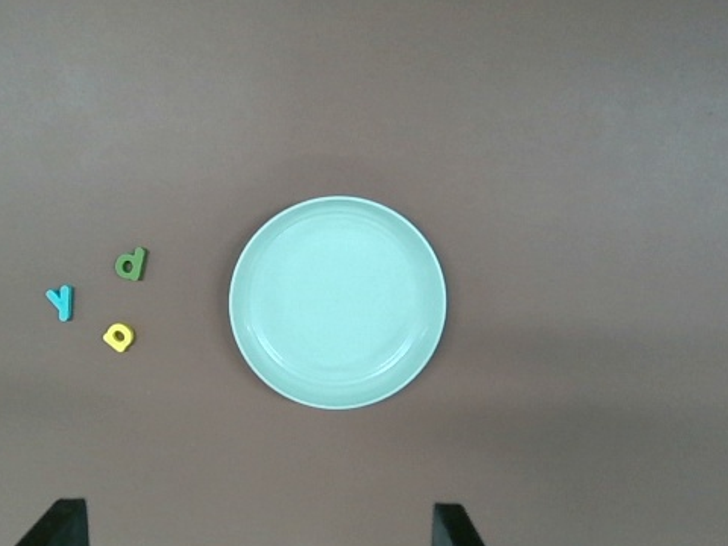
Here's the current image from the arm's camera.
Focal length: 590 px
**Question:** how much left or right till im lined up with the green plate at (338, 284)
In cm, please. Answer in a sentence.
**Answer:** I need to move sideways to line up with the green plate, and the move is 4.7 centimetres right.

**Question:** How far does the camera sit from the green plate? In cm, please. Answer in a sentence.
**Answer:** The distance from the camera to the green plate is 55.7 centimetres.

